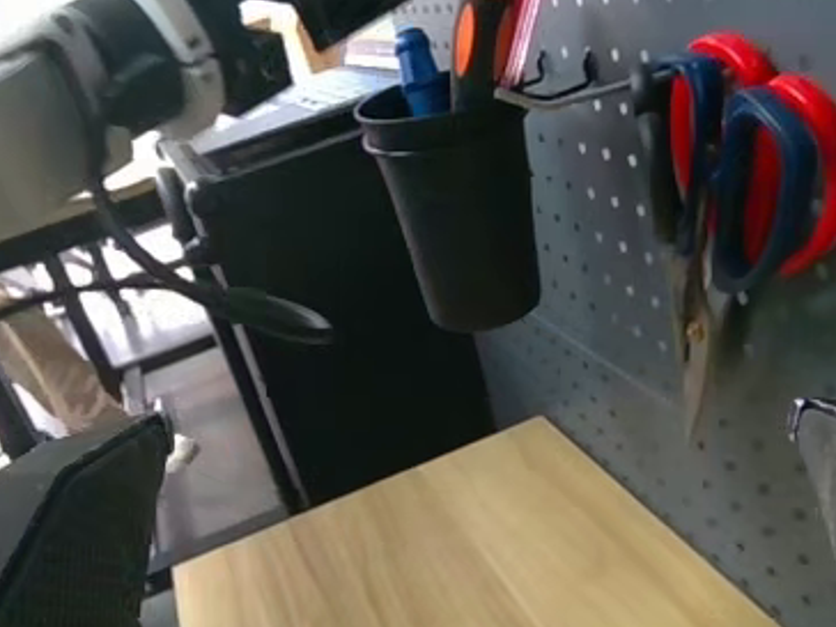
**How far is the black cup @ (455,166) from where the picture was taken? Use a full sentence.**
The black cup @ (455,166) sits 40.3 centimetres from the camera.

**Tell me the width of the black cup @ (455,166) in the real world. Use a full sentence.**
A gripper closing on the black cup @ (455,166) needs an opening of about 6.4 centimetres.

